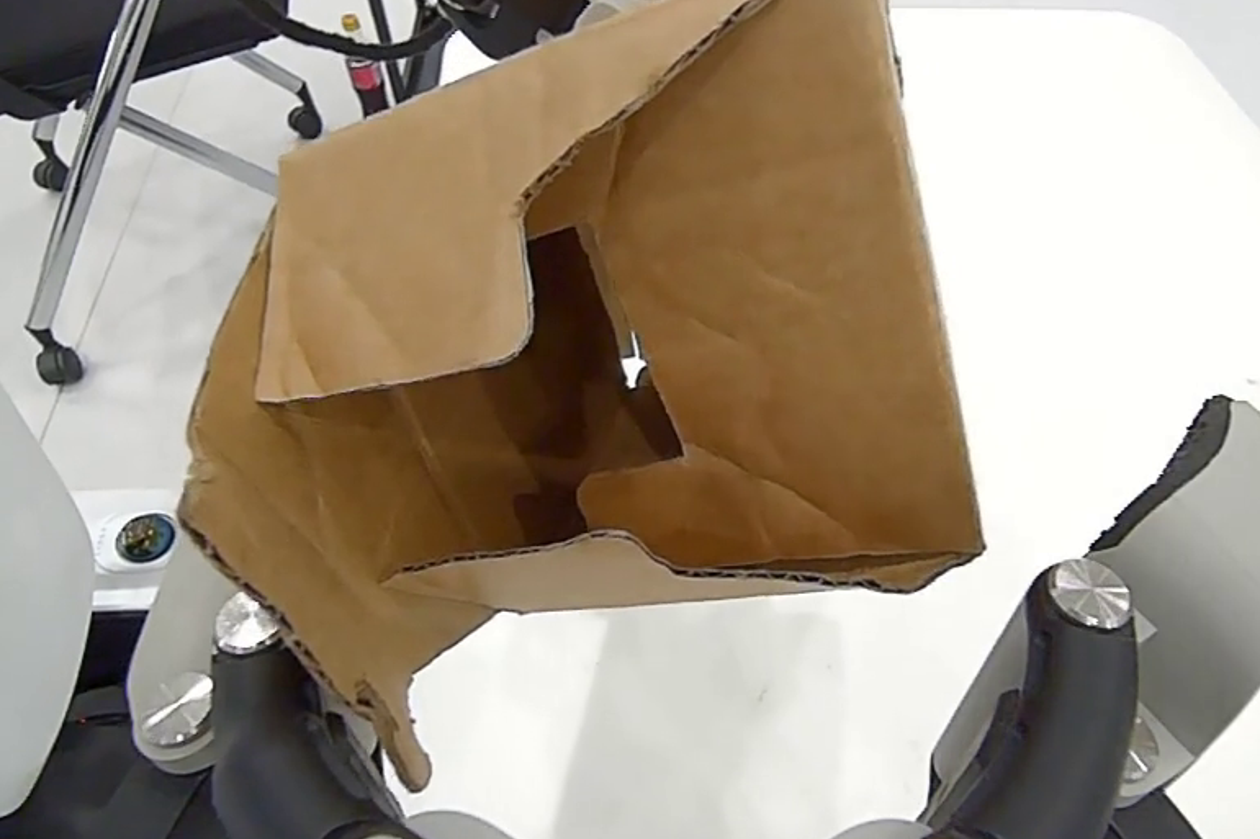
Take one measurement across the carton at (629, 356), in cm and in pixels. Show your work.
Actual size ≈ 8.9 cm
Endpoints: (191, 531), (925, 239)
Size in pixels = √((925 - 191)² + (531 - 239)²) = 790 px
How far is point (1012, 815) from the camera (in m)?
0.063
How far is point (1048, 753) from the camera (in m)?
0.066
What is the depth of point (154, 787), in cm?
8.2
